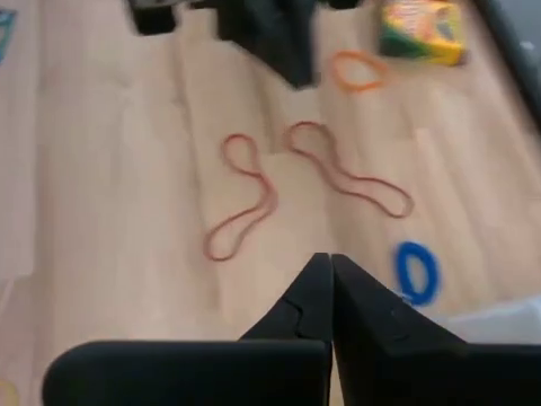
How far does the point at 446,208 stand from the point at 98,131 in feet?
1.14

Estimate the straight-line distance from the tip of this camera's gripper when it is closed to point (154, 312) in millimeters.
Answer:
234

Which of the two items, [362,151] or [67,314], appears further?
[362,151]

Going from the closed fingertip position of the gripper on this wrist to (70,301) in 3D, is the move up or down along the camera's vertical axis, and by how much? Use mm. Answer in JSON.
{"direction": "down", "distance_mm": 59}

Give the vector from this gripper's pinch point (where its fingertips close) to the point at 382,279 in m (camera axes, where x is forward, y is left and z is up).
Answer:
(0.215, -0.082, -0.050)

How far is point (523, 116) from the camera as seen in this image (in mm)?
404

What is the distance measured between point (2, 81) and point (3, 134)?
60 millimetres

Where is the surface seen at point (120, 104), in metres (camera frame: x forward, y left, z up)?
(0.370, 0.147, 0.097)

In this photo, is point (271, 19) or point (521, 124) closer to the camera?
point (271, 19)

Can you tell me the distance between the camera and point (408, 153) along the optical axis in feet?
1.23

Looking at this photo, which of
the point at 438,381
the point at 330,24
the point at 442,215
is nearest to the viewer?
the point at 438,381

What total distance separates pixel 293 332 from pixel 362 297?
0.02 meters

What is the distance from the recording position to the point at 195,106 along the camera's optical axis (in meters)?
0.38

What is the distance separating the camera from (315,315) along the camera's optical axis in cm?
6.7

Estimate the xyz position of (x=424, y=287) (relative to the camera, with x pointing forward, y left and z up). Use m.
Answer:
(0.320, -0.140, -0.076)

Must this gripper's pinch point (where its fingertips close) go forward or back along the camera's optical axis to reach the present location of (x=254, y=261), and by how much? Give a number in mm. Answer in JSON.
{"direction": "forward", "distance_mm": 214}

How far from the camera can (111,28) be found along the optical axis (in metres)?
0.40

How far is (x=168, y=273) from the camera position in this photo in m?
0.31

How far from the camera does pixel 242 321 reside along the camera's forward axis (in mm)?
302

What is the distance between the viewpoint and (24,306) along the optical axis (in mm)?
297

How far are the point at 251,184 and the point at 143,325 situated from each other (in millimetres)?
151

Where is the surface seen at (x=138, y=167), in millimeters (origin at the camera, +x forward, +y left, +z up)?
(347, 121, 33)

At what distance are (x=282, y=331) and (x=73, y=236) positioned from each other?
30.8 centimetres

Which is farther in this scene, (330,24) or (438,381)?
(330,24)

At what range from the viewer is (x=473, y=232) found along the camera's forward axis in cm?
34.5

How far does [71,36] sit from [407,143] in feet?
1.21

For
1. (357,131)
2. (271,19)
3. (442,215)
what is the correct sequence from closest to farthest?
(271,19) → (442,215) → (357,131)
